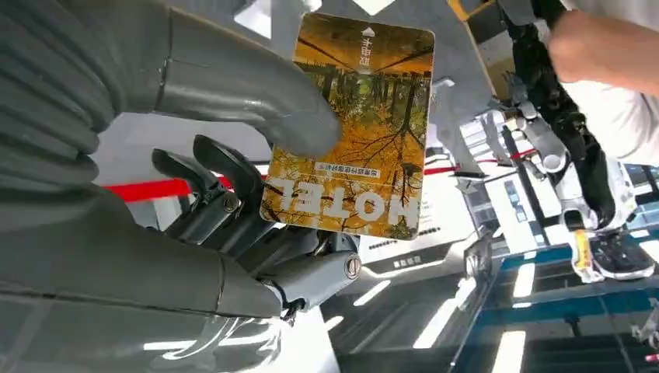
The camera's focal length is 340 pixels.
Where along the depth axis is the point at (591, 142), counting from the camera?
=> About 1.48 m.
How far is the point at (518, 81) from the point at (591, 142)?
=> About 0.42 m.
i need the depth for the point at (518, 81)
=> About 1.61 m.
